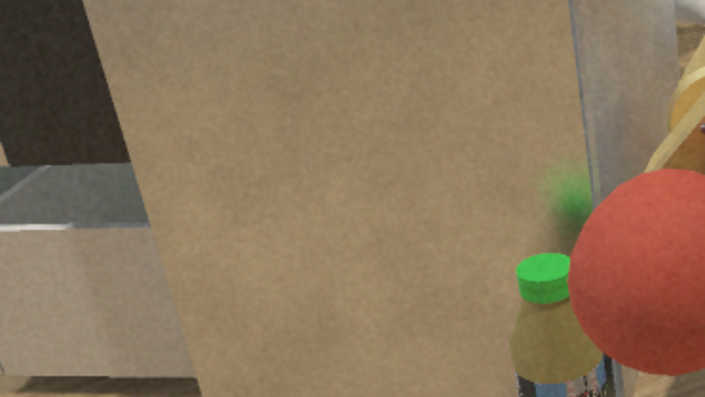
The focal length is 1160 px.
Depth-wise, the spot at pixel <114, 321> exceeds the spot at pixel <314, 61> by 17.1 cm.
Depth-wise, the spot at pixel <130, 101> exceeds the bottle located at <561, 390> by 9.5 cm.
Depth-wise, the spot at pixel <97, 209> exceeds the spot at pixel <215, 352> by 19.8 cm.
In camera coordinates, the spot at pixel <147, 166> has a depth of 71.0 cm.
